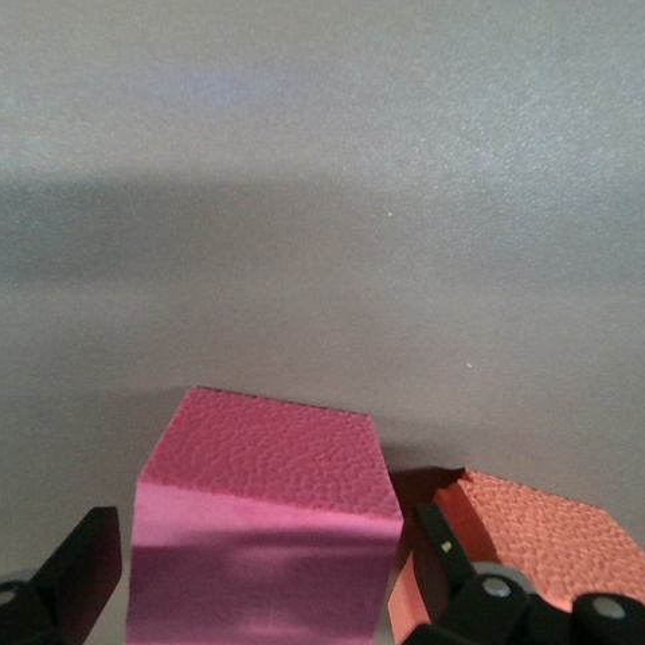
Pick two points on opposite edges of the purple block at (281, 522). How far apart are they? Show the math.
Actual size ~ 5.9 cm
Endpoints: (134, 514), (399, 530)
Size in pixels = sqrt((399 - 134)**2 + (530 - 514)**2) = 265 px
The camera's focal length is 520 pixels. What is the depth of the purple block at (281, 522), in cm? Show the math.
Distance = focal length * actual size / size in pixels = 520 * 5.9 / 265 = 11.6 cm
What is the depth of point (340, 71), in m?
0.145
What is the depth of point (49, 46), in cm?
14.4
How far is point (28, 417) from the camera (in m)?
0.173
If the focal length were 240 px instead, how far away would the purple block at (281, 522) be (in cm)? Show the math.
Distance = focal length * actual size / size in pixels = 240 * 5.9 / 265 = 5.3 cm
